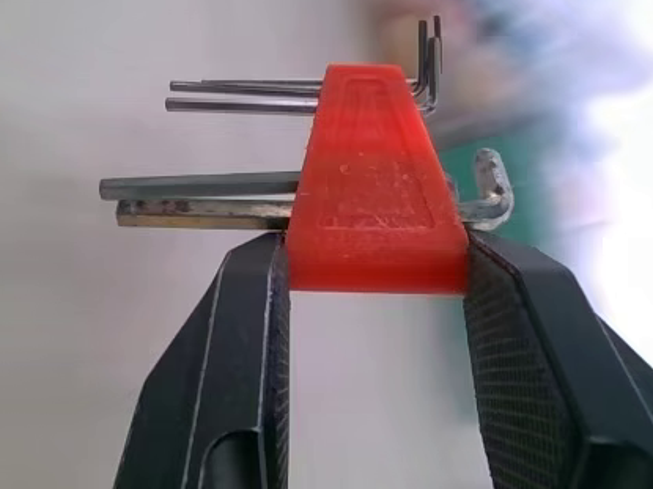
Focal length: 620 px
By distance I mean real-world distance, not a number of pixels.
Pixel (197, 428) and pixel (192, 319) sit about 1.4 cm from each other.
Judging by eye, pixel (617, 360) is 6.8 cm from the camera.
The distance from the camera to pixel (255, 452) is 6.2 cm.
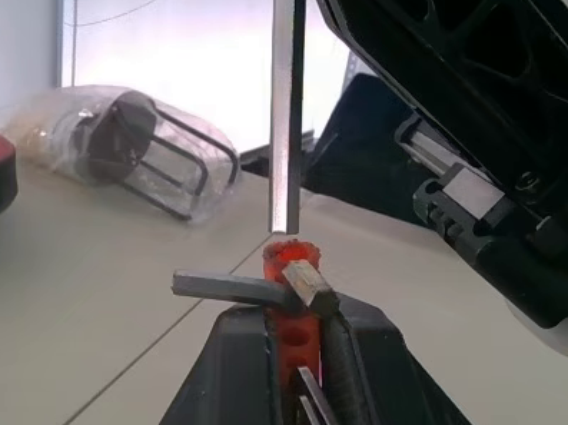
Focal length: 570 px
Pixel (301, 345) and pixel (57, 135) sit about 58.8 cm from each other.
Judging by eye, pixel (5, 162) is 47.9 cm from the camera.
The distance from the camera to pixel (57, 135) is 60.9 cm.
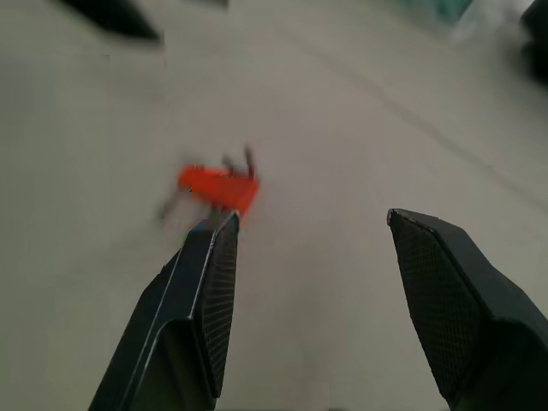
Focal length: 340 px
Pixel (177, 203) and pixel (415, 260) sit about 15.2 cm from each other.
Judging by eye, pixel (462, 378) is 6.3 cm from the camera.
The distance from the camera to pixel (155, 282) is 6.6 cm.
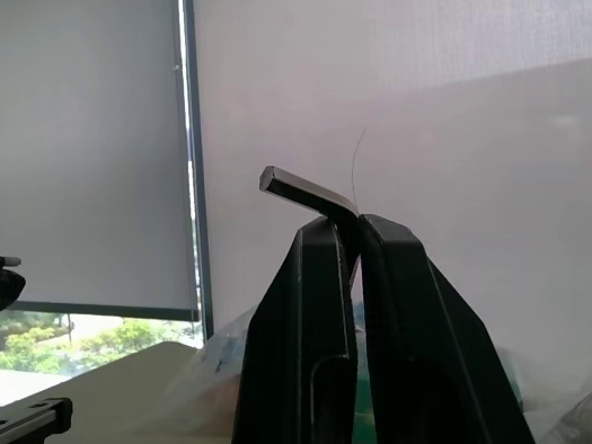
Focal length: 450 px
Pixel (190, 157) and pixel (210, 76) sit about 15.2 cm from each other.
Judging by eye, pixel (210, 76) is 77.3 cm from the camera.
The distance from the camera to pixel (347, 117) is 68.1 cm.
